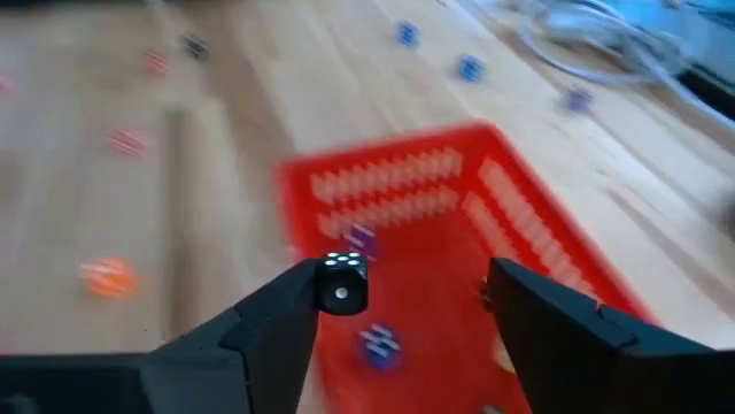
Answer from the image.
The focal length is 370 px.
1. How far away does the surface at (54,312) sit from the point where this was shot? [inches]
~7.0 inches
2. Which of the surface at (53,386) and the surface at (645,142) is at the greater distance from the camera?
the surface at (645,142)
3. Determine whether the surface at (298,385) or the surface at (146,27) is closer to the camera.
the surface at (298,385)
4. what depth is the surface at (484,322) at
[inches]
~7.0 inches
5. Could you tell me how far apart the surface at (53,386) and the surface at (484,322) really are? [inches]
~6.7 inches
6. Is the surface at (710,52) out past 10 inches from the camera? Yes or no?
yes
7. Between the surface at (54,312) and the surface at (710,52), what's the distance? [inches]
~20.2 inches
